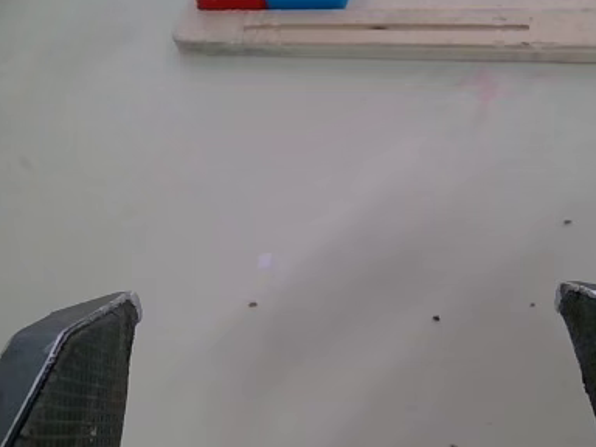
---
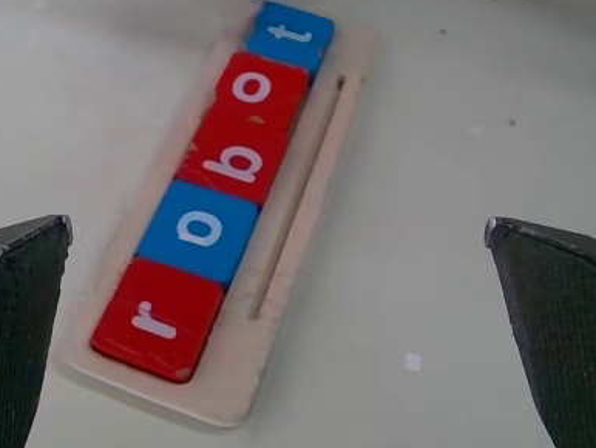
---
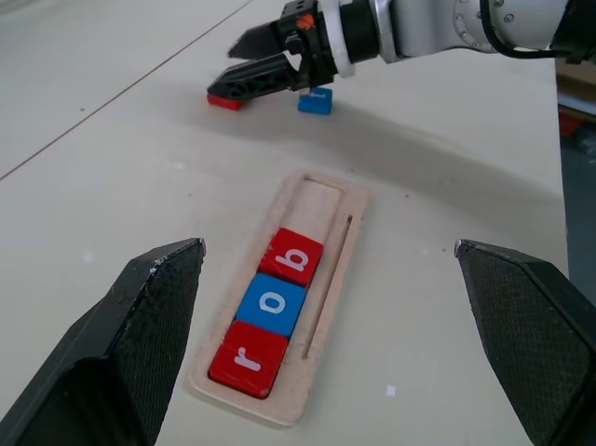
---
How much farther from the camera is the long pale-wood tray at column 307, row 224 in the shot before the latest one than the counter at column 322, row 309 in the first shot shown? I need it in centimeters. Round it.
3cm.

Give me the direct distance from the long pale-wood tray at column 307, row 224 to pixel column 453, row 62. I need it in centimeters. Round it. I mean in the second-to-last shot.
10cm.

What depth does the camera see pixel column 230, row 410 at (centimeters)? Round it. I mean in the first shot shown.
17cm.

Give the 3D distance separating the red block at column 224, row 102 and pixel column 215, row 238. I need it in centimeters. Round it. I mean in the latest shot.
14cm.

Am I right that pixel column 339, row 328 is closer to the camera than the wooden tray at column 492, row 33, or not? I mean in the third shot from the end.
Yes.

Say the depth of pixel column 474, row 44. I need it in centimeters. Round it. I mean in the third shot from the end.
22cm.

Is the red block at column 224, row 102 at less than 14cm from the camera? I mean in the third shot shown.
No.

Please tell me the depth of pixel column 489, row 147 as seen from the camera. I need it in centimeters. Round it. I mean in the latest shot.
32cm.

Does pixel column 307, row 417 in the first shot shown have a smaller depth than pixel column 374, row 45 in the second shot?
Yes.

